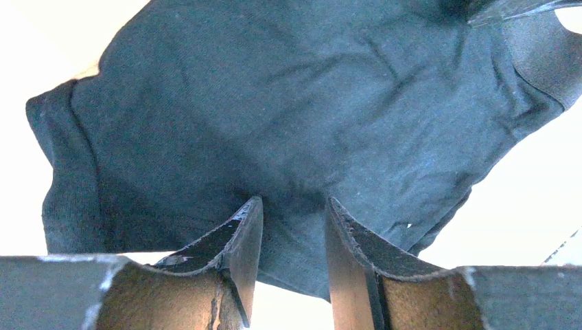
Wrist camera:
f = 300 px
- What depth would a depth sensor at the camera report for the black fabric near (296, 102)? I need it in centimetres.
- 13.2 centimetres
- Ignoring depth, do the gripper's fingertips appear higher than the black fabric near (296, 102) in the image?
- no
